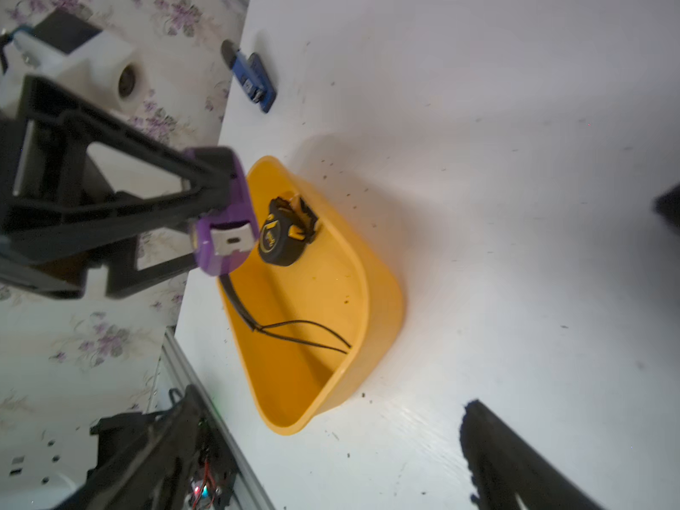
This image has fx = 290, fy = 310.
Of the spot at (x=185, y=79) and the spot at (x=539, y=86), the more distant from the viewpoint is the spot at (x=185, y=79).
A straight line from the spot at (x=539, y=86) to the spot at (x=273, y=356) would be 11.7 in long.
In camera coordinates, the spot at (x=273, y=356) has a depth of 11.4 in.
